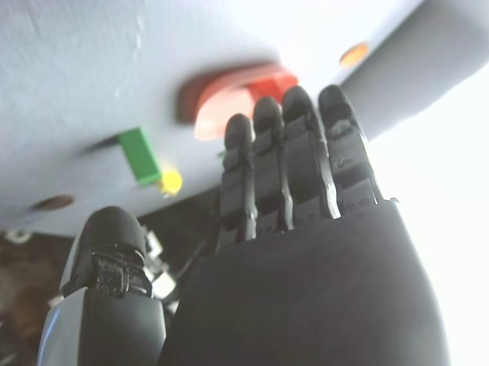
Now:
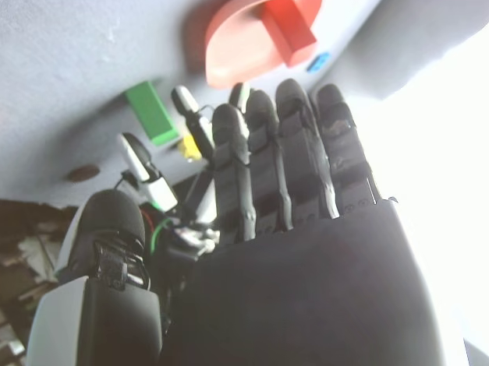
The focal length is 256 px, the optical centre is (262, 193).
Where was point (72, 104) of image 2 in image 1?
[65, 143]
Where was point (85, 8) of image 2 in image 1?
[99, 73]
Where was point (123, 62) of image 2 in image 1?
[122, 113]
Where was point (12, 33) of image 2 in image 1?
[30, 86]
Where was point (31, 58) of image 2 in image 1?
[40, 105]
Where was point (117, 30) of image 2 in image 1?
[122, 90]
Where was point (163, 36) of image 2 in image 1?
[161, 96]
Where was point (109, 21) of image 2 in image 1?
[117, 83]
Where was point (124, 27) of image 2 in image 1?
[129, 88]
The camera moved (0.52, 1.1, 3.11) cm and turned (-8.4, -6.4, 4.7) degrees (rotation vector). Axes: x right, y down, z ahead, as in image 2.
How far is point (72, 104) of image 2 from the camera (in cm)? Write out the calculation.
In image 1: (65, 143)
Lens distortion: small
Corrected for the turn = (65, 143) rotated by (8.4, 6.4, -4.7) degrees = (97, 123)
Parallax in x = 97 - 72 = 25 px
Pixels from centre = 97 - 262 = -165 px
Depth = (focal length × move right - pixels from centre × move ahead) / parallax = (256 × 0.52 - (-165) × 3.11) / 25 = (133.12 - (-513.15)) / 25 = 646.27 / 25 = 25.9 cm
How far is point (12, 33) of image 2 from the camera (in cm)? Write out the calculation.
In image 1: (30, 86)
Lens distortion: too large to triangulate
Depth ≈ 16.2 cm
